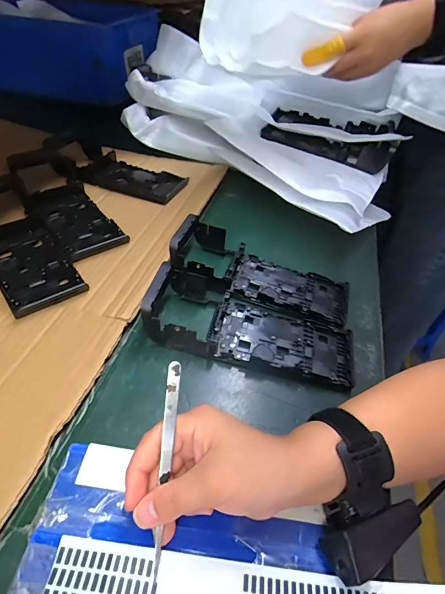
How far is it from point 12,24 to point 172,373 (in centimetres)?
93.7

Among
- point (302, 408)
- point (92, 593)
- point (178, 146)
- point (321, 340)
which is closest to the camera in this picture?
point (92, 593)

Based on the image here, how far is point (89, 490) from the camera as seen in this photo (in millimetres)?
263

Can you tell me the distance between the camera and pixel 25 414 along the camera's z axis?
29.6 centimetres

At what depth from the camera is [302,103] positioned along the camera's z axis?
0.734 meters

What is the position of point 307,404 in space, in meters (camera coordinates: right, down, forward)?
(0.080, 0.102, 0.345)

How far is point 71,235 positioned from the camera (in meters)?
0.461

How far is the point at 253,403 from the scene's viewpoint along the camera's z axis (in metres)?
0.338

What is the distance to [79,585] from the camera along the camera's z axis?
0.223 m

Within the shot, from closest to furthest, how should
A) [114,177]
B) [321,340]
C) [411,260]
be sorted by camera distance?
[321,340]
[114,177]
[411,260]

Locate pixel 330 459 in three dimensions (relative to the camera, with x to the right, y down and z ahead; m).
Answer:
(0.070, 0.105, 0.237)

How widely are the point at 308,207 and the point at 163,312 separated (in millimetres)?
247

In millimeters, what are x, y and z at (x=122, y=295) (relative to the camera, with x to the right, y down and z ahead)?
(-108, -1, 394)

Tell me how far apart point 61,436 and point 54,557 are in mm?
84

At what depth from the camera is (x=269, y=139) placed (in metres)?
0.633

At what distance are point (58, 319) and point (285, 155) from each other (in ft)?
1.365

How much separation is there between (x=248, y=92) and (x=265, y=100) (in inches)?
1.49

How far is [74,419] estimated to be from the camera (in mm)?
302

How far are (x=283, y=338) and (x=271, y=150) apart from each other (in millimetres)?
340

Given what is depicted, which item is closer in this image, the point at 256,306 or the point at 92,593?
the point at 92,593

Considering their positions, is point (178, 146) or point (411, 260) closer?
point (178, 146)

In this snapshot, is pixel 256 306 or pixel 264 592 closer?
pixel 264 592

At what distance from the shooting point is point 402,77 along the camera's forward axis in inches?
26.24
